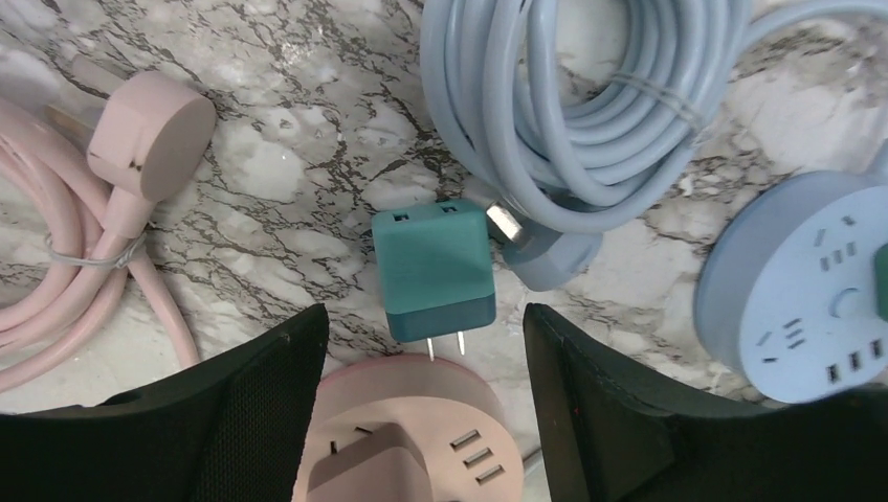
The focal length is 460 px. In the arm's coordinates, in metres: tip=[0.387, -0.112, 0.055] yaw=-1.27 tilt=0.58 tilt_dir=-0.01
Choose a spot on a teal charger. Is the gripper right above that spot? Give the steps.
Teal charger: pixel (429, 237)
Where the gripper would land: (419, 296)
Error right in the picture ≈ 0.004 m
Error up in the picture ≈ 0.021 m
Picture right, in the arm's axes = (cos(yaw), sin(yaw)) = (cos(-1.27), sin(-1.27)) = (0.296, -0.955)
Picture up, in the arm's axes = (-sin(yaw), cos(yaw)) = (0.955, 0.296)
Move = error right × picture right + error up × picture up = 0.004 × (0.296, -0.955) + 0.021 × (0.955, 0.296) = (0.021, 0.002) m
Target = tip + move = (0.387, -0.112) + (0.021, 0.002) = (0.408, -0.110) m
Length of the move = √(0.021² + 0.002²) = 0.021 m
Lined up (within 0.02 m)? 0.021 ≥ 0.02, so no
